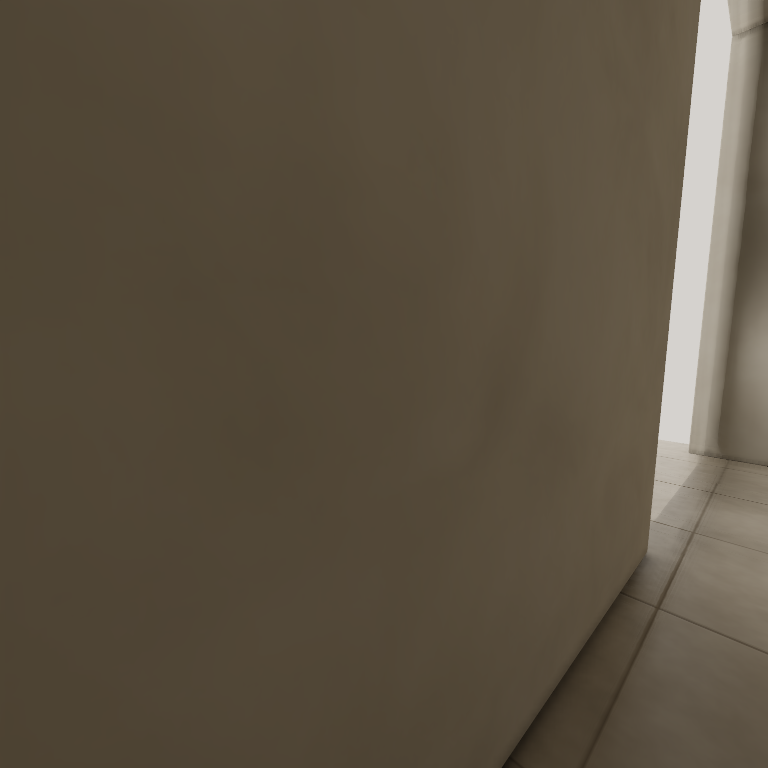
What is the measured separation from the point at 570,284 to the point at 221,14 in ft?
1.758

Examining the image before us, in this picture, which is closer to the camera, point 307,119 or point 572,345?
point 307,119

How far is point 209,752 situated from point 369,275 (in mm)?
340

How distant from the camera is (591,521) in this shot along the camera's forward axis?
770mm

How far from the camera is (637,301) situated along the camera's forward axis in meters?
0.871

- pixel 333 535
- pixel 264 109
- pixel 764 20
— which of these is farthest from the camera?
pixel 764 20

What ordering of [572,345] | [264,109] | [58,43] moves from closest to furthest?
[58,43]
[264,109]
[572,345]

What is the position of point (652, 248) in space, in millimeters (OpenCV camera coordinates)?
(646, -326, 925)

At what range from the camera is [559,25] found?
49.2 cm

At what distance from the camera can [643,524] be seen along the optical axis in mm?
1131

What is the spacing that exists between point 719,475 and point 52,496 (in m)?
2.751

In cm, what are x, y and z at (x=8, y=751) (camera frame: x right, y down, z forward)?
(-17.2, 16.8, 17.6)

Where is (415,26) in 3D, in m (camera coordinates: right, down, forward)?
(0.026, -0.293, 0.315)

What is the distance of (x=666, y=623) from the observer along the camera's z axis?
0.896 meters

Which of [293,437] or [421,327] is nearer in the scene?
[293,437]

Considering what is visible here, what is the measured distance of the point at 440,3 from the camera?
1.095 feet

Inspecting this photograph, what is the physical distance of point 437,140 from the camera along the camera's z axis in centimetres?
34.6

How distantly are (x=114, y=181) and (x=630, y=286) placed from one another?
921 millimetres

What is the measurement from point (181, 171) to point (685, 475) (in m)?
2.582

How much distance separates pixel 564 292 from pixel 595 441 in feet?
1.083

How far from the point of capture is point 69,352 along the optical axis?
0.587ft

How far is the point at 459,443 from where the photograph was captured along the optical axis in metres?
0.414

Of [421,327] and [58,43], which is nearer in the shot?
[58,43]
